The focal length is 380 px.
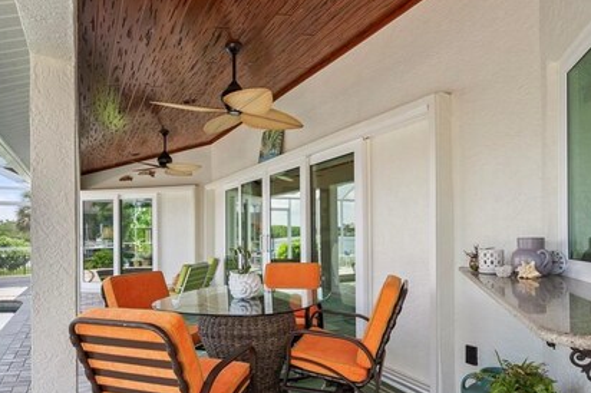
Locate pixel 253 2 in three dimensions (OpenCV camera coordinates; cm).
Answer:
(-31, -142, 296)

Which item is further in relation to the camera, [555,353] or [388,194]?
[388,194]

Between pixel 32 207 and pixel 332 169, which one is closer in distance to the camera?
pixel 32 207

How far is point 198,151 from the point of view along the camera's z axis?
8454 mm

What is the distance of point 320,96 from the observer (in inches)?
177

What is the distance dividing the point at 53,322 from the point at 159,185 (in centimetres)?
707

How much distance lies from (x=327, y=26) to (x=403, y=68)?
0.80 meters

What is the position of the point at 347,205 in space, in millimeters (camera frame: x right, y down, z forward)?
(548, 112, 3981)

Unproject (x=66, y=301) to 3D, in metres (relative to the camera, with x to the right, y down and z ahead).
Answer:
(-1.34, 0.63, 2.19)

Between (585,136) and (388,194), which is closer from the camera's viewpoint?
(585,136)

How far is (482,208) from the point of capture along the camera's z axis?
8.71 feet

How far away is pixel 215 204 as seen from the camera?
8.34m

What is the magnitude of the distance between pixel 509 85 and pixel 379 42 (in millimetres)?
1469

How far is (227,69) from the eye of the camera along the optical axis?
4.23 metres

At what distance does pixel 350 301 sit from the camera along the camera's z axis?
3962 millimetres

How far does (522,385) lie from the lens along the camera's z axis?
1792 mm

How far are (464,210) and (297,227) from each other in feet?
8.59

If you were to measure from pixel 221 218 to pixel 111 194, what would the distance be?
10.1 ft

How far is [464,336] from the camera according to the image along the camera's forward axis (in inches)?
108

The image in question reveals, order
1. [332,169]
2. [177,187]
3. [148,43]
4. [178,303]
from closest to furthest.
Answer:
[178,303]
[148,43]
[332,169]
[177,187]

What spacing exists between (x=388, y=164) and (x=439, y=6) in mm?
1267

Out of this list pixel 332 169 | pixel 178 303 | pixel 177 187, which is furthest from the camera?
pixel 177 187

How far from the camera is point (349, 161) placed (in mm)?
3986
